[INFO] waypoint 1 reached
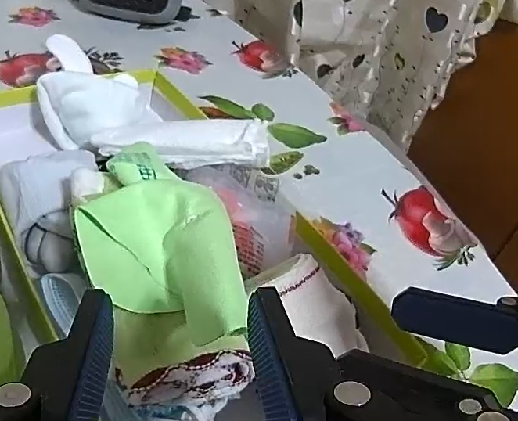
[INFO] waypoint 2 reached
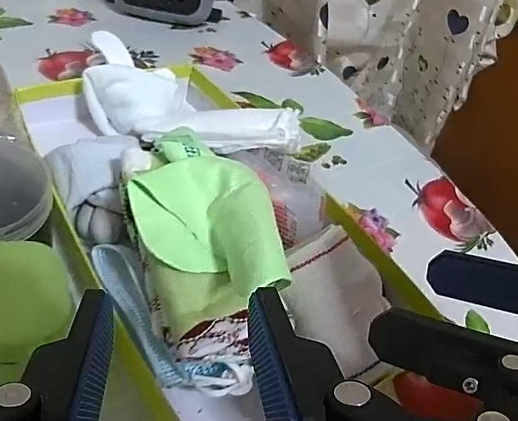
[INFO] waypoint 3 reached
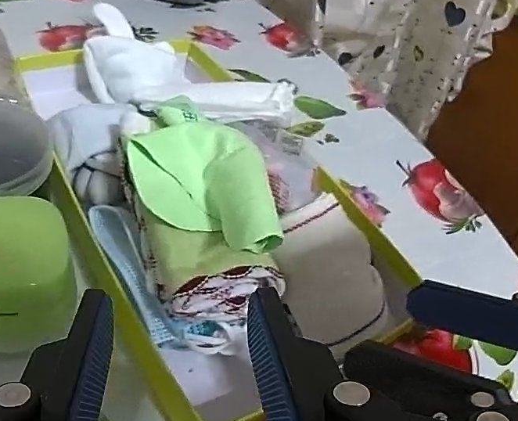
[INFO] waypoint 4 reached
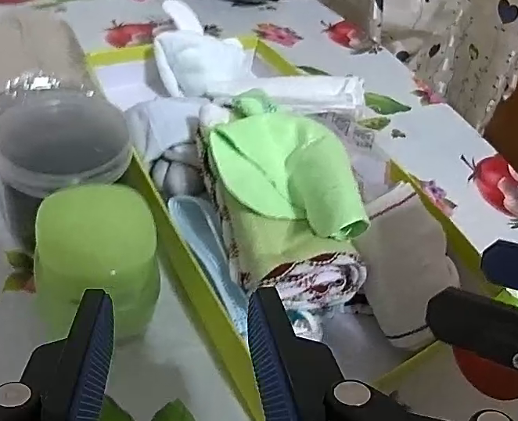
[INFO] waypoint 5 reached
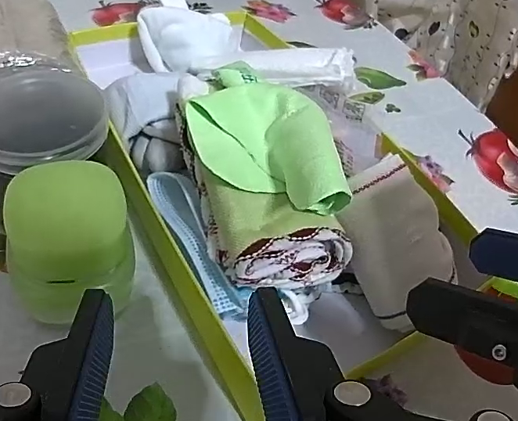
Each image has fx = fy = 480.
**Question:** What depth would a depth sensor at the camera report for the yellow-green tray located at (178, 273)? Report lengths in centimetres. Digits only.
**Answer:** 20.6

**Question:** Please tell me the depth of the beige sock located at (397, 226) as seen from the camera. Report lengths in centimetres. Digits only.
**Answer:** 20.3

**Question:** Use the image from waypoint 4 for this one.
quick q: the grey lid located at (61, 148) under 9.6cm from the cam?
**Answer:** no

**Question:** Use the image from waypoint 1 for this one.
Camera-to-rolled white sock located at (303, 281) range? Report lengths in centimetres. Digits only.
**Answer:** 19.2

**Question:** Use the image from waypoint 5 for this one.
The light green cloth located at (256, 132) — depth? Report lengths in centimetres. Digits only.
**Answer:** 20.6

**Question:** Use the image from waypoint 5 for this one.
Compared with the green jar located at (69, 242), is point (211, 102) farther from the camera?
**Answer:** yes

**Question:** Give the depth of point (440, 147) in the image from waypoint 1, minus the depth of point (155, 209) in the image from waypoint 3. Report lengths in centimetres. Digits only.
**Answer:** 84.4

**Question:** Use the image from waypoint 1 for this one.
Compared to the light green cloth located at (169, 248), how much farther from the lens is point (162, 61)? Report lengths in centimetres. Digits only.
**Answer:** 25.3

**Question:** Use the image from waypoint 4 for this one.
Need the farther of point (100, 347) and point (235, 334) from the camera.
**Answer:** point (235, 334)

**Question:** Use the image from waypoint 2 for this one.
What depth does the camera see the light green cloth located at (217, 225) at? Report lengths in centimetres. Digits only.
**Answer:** 20.0

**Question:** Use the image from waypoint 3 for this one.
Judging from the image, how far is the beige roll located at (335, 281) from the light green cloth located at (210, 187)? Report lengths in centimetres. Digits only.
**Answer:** 7.1

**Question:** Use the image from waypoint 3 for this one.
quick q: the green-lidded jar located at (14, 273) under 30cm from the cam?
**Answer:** yes

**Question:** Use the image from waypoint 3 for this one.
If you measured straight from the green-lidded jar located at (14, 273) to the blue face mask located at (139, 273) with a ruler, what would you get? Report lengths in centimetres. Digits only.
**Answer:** 6.5

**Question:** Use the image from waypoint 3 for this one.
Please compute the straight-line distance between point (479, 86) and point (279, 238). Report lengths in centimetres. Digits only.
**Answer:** 96.2

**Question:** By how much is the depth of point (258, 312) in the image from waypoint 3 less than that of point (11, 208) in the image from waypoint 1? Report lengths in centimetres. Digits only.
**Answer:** 10.2

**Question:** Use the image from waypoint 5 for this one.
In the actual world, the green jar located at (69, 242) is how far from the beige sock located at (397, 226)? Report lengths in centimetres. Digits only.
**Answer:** 13.3

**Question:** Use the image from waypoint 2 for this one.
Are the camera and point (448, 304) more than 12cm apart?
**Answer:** yes

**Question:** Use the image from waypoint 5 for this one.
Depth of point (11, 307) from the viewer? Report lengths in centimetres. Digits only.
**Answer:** 19.6

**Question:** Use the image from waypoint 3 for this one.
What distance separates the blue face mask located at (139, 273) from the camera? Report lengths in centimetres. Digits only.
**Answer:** 21.5

